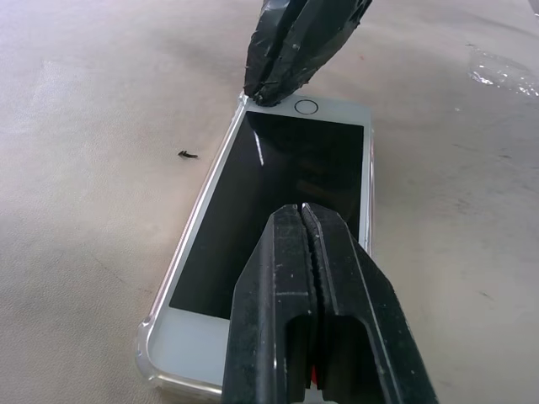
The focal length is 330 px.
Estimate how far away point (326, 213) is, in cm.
8.6
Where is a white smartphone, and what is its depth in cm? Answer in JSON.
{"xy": [300, 151], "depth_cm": 13.3}
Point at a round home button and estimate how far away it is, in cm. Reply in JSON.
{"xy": [306, 107], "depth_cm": 14.7}
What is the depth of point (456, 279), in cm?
11.2
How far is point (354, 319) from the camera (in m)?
0.056
